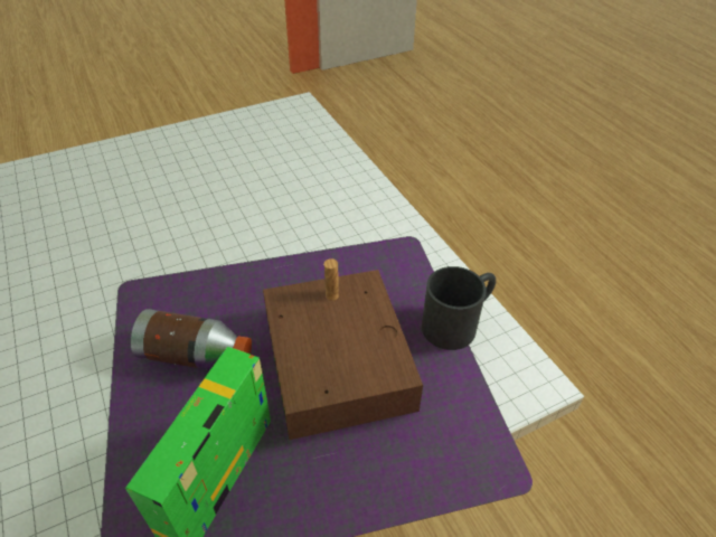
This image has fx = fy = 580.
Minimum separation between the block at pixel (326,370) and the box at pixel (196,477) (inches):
0.6 inches
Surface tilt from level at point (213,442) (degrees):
90°
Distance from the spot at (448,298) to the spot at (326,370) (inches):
8.1 inches
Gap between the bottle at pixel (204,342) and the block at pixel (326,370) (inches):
0.9 inches
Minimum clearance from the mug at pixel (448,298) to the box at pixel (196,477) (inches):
8.5 inches
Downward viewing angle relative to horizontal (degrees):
45°
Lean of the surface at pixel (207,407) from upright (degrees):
90°
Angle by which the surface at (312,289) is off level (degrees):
0°
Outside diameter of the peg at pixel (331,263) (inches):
0.6 inches
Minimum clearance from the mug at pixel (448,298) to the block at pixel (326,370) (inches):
1.6 inches
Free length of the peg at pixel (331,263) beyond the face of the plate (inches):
2.2 inches
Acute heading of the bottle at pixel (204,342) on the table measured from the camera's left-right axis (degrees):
11°
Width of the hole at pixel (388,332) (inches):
0.8 inches
